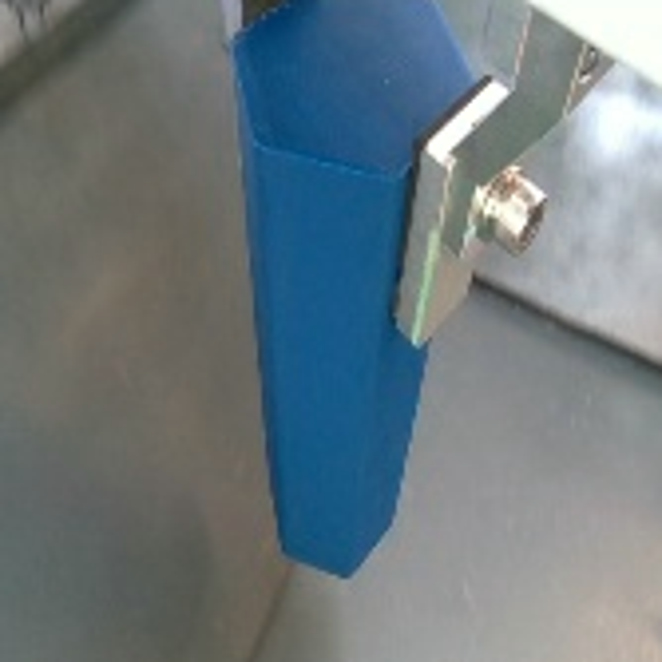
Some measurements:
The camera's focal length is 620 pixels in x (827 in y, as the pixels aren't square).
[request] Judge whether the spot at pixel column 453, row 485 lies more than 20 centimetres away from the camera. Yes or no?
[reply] yes
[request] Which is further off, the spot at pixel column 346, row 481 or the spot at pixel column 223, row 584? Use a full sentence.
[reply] From the camera's viewpoint, the farther of the spot at pixel column 346, row 481 and the spot at pixel column 223, row 584 is the spot at pixel column 223, row 584.
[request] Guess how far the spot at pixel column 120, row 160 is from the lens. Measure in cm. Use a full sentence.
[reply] The spot at pixel column 120, row 160 has a depth from the camera of 27.8 centimetres.
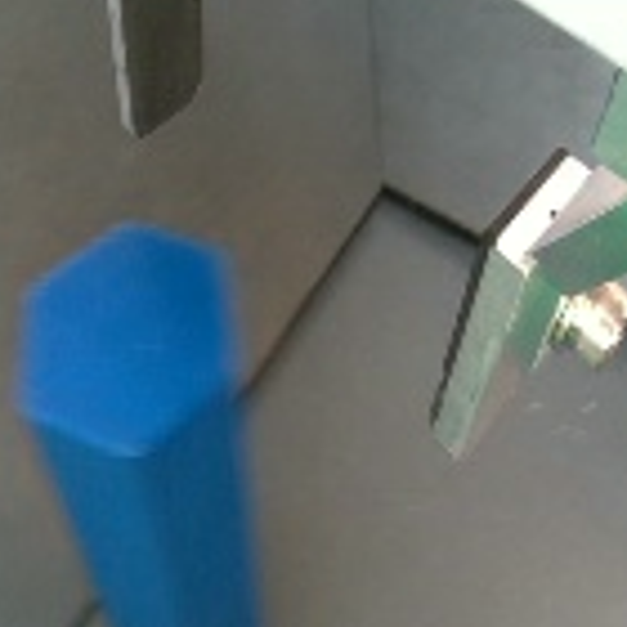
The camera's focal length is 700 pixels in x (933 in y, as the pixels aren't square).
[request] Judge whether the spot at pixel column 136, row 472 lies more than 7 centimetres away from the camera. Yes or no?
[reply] yes
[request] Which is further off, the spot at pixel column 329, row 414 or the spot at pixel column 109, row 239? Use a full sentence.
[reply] From the camera's viewpoint, the farther of the spot at pixel column 329, row 414 and the spot at pixel column 109, row 239 is the spot at pixel column 329, row 414.
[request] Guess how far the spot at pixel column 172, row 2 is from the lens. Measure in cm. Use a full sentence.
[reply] The spot at pixel column 172, row 2 has a depth from the camera of 13.8 centimetres.
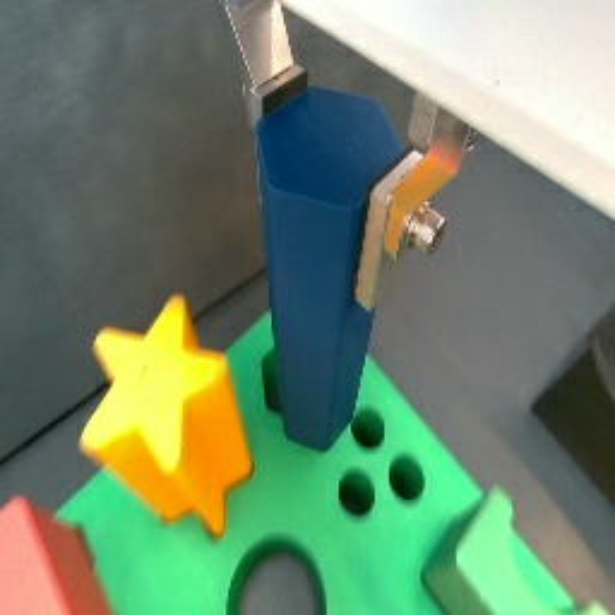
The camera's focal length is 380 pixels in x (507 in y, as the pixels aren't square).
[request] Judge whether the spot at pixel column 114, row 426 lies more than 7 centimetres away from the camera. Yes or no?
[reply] yes
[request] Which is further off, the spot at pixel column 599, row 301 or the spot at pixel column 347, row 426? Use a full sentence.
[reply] From the camera's viewpoint, the farther of the spot at pixel column 599, row 301 and the spot at pixel column 347, row 426 is the spot at pixel column 599, row 301.
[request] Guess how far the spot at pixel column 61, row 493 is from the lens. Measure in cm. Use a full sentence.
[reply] The spot at pixel column 61, row 493 has a depth from the camera of 26.8 centimetres.
